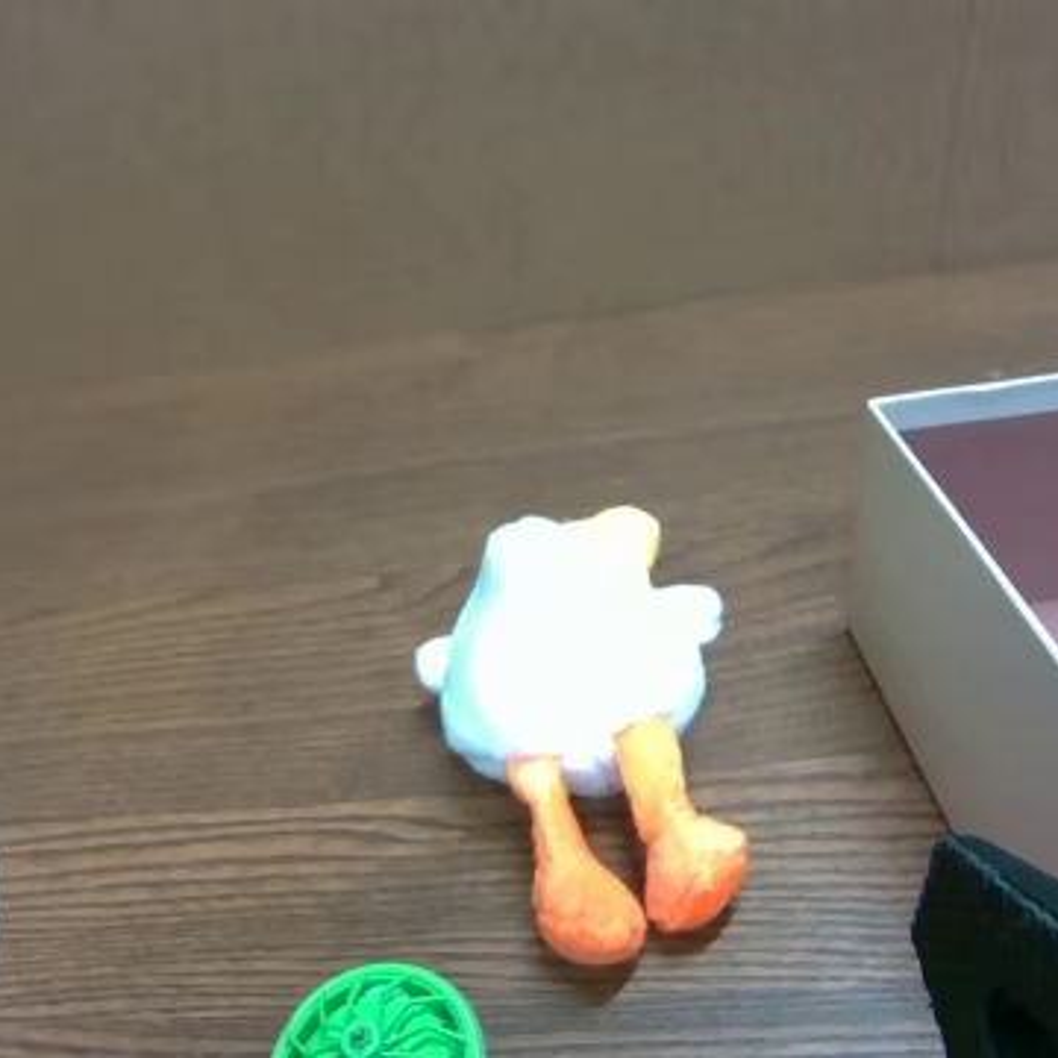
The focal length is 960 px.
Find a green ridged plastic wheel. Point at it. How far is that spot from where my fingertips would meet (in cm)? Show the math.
Where the fingertips would meet: at (453, 870), depth: about 9.5 cm
Green ridged plastic wheel: at (389, 1012), depth: about 22.5 cm
Forward = object depth - fingertip depth = 22.5 - 9.5 = 13.0 cm
Right of the fingertips: about -1.7 cm
Down from the fingertips: about 8.0 cm
Total distance = sqrt(forward^2 + right^2 + down^2) = sqrt(13.0^2 + (-1.7)^2 + 8.0^2) = 15.4 cm
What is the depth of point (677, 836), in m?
0.24
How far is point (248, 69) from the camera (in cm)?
52.6
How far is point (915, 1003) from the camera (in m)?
0.23
